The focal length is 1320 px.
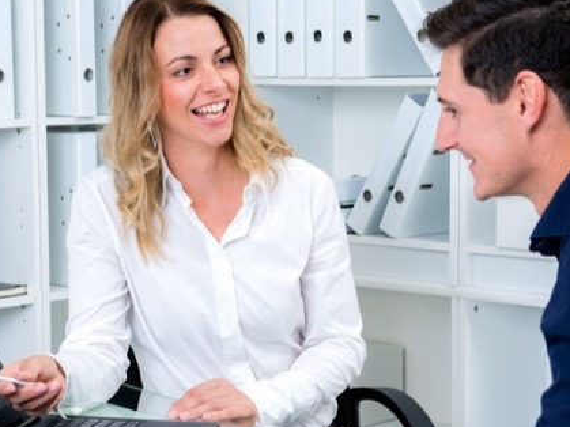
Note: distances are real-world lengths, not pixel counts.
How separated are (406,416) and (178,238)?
527 millimetres

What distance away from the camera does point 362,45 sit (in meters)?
3.05

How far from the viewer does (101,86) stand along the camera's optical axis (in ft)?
9.77

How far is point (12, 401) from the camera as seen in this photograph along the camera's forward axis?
1.81m

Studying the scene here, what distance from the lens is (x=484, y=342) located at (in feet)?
9.78

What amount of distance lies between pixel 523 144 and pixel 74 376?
0.86 m

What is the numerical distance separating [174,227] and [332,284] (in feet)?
1.00

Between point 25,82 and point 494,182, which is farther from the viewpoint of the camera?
point 25,82

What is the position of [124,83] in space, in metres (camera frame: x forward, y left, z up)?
(2.46, 0.30, 0.24)

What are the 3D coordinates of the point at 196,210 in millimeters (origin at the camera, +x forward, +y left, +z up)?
(2419, 162, 6)

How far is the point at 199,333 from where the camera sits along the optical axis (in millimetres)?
2364

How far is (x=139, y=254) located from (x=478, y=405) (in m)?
1.02

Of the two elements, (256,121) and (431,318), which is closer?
(256,121)

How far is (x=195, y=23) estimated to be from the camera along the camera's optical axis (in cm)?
245

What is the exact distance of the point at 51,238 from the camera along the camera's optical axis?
298cm

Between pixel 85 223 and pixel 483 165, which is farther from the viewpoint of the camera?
pixel 85 223

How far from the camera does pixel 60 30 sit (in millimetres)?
2891

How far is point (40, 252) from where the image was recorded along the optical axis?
281 centimetres

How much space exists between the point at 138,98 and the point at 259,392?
0.65 meters

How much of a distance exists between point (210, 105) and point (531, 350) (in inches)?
42.8

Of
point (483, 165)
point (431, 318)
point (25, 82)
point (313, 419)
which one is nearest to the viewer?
point (483, 165)

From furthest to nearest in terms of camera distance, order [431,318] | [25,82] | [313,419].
[431,318] → [25,82] → [313,419]

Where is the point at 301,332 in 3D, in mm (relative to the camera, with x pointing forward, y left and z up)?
(2436, -30, -220)
